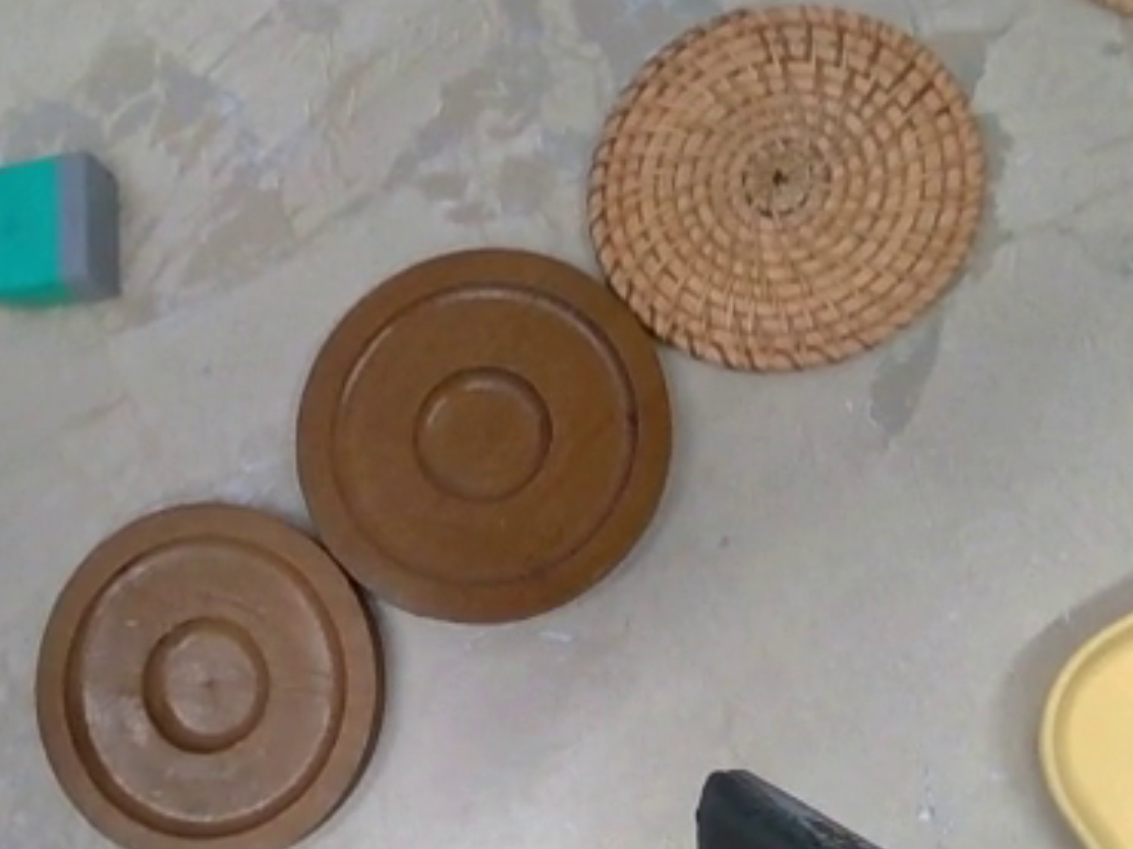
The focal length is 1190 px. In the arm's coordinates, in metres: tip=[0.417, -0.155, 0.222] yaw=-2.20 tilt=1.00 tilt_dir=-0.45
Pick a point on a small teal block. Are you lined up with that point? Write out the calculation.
Small teal block: at (38, 230)
Where the gripper would land if lowered straight down: (548, 784)
Error right in the picture: about -0.151 m
Error up in the picture: about 0.171 m
Picture right, in the arm's axes = (cos(yaw), sin(yaw)) = (cos(-2.20), sin(-2.20)) = (-0.589, -0.808)
Picture up, in the arm's axes = (-sin(yaw), cos(yaw)) = (0.808, -0.589)
Move = error right * picture right + error up * picture up = -0.151 * (-0.589, -0.808) + 0.171 * (0.808, -0.589) = (0.227, 0.021) m
New position = tip + move = (0.417, -0.155) + (0.227, 0.021) = (0.644, -0.134) m
Length of the move = sqrt(0.227^2 + 0.021^2) = 0.228 m
Lined up (within 0.02 m)? 0.228 >= 0.02, so no
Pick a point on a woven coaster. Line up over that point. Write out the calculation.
Woven coaster: at (786, 184)
Where the gripper would land if lowered straight down: (548, 784)
Error right in the picture: about 0.073 m
Error up in the picture: about 0.167 m
Picture right, in the arm's axes = (cos(yaw), sin(yaw)) = (cos(-2.20), sin(-2.20)) = (-0.589, -0.808)
Picture up, in the arm's axes = (-sin(yaw), cos(yaw)) = (0.808, -0.589)
Move = error right * picture right + error up * picture up = 0.073 * (-0.589, -0.808) + 0.167 * (0.808, -0.589) = (0.092, -0.157) m
New position = tip + move = (0.417, -0.155) + (0.092, -0.157) = (0.509, -0.312) m
Length of the move = sqrt(0.092^2 + (-0.157)^2) = 0.182 m
Lined up already (within 0.02 m)? 0.182 >= 0.02, so no
